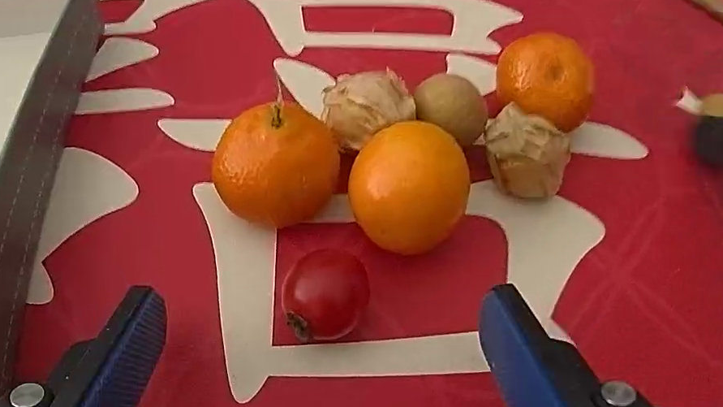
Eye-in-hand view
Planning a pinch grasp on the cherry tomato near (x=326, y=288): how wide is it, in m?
~0.021 meters
